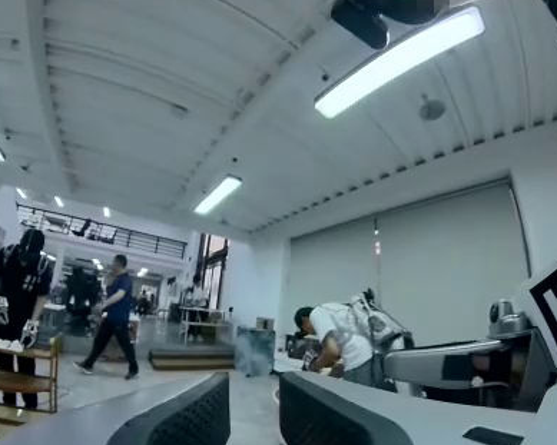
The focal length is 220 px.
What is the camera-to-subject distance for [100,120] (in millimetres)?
1837

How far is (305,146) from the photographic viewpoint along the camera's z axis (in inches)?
94.13

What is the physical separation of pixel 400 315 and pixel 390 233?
1067 mm

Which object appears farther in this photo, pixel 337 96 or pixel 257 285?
pixel 257 285

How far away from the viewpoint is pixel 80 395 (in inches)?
46.06

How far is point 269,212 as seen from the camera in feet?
13.024

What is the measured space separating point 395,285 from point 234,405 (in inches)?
95.66

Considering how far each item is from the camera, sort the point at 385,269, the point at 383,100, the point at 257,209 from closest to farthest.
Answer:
the point at 383,100 → the point at 385,269 → the point at 257,209

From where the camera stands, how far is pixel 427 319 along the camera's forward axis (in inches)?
83.09

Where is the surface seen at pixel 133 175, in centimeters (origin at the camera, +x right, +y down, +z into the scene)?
(-210.4, -78.3, 283.4)

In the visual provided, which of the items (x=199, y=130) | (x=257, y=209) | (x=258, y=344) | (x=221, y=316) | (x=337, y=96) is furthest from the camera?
(x=221, y=316)

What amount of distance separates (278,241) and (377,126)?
2720 mm

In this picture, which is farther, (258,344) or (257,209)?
(257,209)

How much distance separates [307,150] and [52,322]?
4.386m

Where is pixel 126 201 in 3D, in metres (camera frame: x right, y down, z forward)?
(-2.732, -0.493, 3.438)

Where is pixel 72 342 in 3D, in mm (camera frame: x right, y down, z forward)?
(-3303, 1803, 2197)

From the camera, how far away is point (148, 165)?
265.8 centimetres

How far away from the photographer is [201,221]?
4251 millimetres

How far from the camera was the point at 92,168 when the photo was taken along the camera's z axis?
8.364ft

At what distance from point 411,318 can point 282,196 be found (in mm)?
2434

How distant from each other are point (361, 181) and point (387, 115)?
1094 mm

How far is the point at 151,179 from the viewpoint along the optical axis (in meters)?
2.973

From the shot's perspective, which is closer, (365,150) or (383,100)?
(383,100)
